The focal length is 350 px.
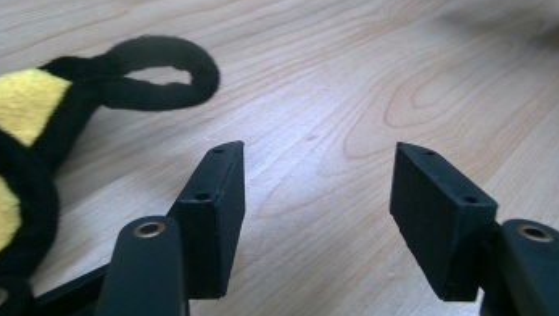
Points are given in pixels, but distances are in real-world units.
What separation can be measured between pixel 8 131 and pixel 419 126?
0.517 ft

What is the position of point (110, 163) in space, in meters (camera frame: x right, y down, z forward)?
(-0.061, 0.002, 0.128)

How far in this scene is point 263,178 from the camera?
0.134 meters

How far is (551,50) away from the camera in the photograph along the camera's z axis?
0.221m

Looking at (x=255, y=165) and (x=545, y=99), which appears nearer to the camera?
(x=255, y=165)

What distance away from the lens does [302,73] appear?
0.561 feet

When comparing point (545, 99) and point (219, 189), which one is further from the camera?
point (545, 99)

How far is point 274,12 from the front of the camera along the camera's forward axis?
0.197m

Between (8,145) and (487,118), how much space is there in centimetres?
19.8

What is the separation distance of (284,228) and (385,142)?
6.3cm

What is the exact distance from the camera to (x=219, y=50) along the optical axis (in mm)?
171

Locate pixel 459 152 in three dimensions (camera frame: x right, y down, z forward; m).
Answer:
(0.082, -0.003, 0.158)

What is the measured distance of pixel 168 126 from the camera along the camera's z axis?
0.141 meters

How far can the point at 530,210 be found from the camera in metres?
0.145

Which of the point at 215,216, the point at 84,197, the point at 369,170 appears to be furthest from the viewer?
the point at 369,170

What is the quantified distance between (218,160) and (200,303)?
0.158 ft

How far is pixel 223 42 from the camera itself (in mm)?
175

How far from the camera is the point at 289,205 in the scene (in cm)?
12.9

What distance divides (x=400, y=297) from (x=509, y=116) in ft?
0.394

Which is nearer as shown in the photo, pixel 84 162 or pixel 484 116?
pixel 84 162

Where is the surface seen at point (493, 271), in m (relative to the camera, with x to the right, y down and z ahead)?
(0.041, 0.022, 0.066)

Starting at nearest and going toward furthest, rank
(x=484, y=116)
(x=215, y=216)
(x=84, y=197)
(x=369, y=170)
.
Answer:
(x=215, y=216), (x=84, y=197), (x=369, y=170), (x=484, y=116)

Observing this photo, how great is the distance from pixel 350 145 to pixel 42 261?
116 millimetres
